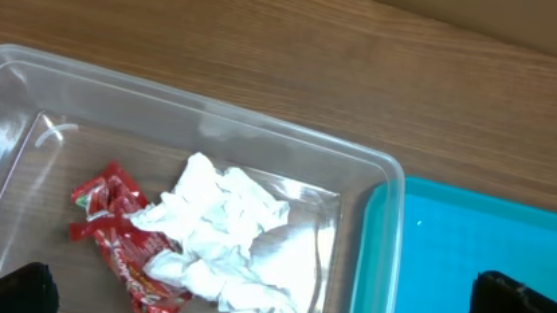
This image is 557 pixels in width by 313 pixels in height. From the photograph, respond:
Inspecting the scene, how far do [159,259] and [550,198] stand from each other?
16.18 inches

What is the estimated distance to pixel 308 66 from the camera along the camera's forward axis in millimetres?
458

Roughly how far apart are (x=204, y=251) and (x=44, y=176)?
0.503 feet

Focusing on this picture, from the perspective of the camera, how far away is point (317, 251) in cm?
40.2

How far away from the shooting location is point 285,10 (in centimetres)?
47.1

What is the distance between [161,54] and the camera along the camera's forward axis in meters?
0.427

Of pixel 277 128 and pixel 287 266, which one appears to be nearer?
pixel 277 128

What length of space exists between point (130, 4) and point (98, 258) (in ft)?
0.823

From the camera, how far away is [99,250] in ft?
1.201

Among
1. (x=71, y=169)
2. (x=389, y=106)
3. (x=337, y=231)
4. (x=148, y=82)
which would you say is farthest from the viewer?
(x=389, y=106)

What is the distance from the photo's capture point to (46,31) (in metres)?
0.407

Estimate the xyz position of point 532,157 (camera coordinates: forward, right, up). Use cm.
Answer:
(48.7, 27.9, -0.1)

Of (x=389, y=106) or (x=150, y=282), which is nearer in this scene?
(x=150, y=282)

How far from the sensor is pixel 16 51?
30.1cm

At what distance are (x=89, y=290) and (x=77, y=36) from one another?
237mm

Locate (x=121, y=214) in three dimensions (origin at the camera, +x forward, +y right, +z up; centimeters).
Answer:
(34.4, -12.5, -4.6)

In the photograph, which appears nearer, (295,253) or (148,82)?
(148,82)

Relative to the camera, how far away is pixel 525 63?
52.1 centimetres

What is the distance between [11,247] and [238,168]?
196 mm

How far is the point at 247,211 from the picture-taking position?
0.379 m

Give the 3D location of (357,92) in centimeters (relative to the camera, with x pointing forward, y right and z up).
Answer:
(46.2, 8.3, 6.8)

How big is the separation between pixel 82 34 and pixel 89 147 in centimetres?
11.8

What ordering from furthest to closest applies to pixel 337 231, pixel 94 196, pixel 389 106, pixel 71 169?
pixel 389 106 > pixel 337 231 > pixel 71 169 > pixel 94 196
